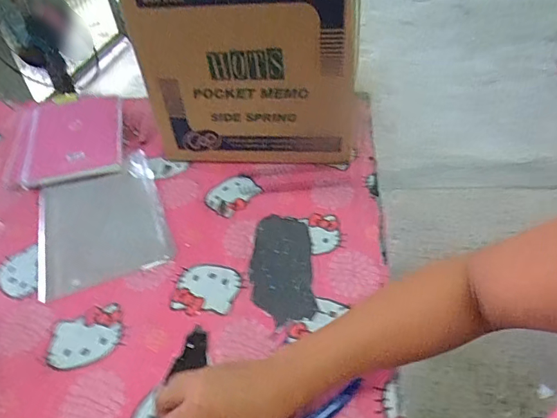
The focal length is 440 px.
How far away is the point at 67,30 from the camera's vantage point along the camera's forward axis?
1.697 meters

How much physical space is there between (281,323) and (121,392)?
0.177 m

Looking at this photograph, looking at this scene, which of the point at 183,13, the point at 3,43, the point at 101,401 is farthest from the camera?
the point at 3,43

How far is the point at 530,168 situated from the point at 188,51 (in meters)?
1.845

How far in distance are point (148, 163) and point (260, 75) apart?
24.8cm

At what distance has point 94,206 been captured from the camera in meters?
0.663

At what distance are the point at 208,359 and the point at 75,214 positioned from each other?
332 mm

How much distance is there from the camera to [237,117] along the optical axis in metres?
0.649

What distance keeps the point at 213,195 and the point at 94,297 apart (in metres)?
0.218

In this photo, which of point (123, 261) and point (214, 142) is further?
point (214, 142)

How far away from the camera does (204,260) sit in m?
0.562

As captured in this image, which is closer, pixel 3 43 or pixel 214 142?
pixel 214 142

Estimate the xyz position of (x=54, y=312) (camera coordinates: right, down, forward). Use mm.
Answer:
(-264, 123, 521)

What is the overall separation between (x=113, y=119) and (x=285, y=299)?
1.589 ft

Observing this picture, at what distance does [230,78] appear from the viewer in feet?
1.980

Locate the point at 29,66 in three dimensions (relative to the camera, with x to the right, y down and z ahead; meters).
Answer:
(-1.061, -0.606, 1.872)

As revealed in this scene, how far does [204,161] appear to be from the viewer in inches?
28.09

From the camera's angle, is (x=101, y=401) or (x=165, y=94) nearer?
(x=101, y=401)

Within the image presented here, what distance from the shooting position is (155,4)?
0.553 meters

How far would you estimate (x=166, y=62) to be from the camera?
60.7 cm

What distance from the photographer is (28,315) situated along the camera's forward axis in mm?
523

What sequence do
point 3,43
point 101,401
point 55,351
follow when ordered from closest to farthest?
1. point 101,401
2. point 55,351
3. point 3,43

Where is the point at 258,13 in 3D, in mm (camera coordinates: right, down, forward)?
(-25, -245, 551)
